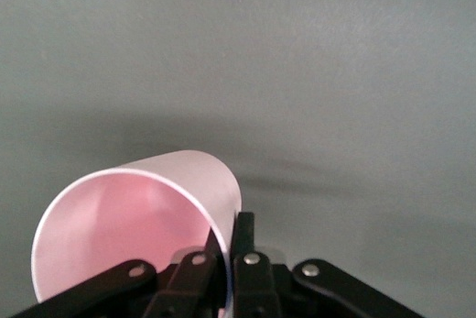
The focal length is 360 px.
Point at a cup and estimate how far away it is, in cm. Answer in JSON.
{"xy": [150, 208], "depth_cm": 21.2}
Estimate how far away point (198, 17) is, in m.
0.259
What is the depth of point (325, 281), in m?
0.104
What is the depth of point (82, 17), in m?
0.262
